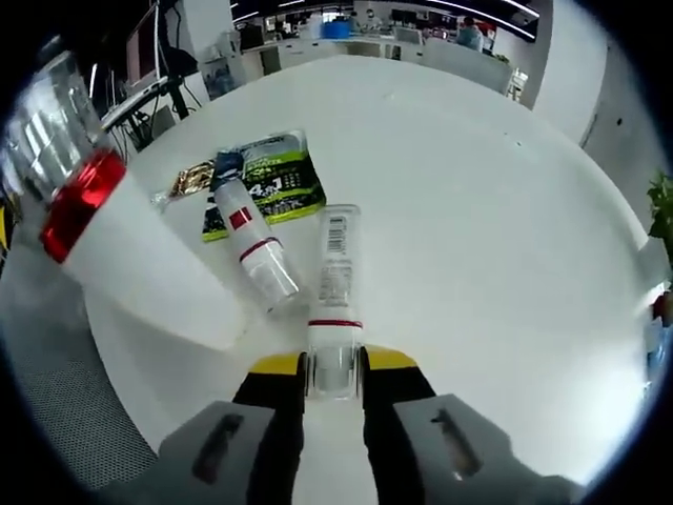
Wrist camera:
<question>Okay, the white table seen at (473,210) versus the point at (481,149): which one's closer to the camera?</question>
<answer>The white table seen at (473,210)</answer>
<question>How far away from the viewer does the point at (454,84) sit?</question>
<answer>445 mm</answer>
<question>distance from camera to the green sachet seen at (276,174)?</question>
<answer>206 mm</answer>
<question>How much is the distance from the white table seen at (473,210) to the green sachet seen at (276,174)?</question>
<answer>194 mm</answer>
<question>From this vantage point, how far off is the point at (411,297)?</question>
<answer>138 mm</answer>
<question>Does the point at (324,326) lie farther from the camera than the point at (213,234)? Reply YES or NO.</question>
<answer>NO</answer>
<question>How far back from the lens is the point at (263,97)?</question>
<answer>371 mm</answer>
